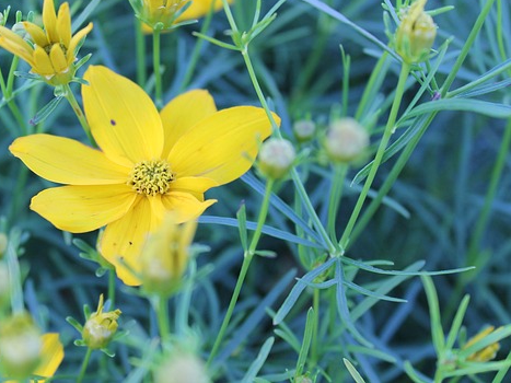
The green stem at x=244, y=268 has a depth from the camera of 19.2 cm.
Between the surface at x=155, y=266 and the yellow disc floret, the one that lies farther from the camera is the yellow disc floret.
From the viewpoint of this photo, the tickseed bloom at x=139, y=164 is 22.8 cm away.
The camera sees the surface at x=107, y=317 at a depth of 20.5 cm.
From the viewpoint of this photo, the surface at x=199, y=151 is 22.3 cm away.
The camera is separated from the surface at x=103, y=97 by 22.7 cm.
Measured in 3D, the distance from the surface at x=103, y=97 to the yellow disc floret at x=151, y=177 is 1.8 cm.
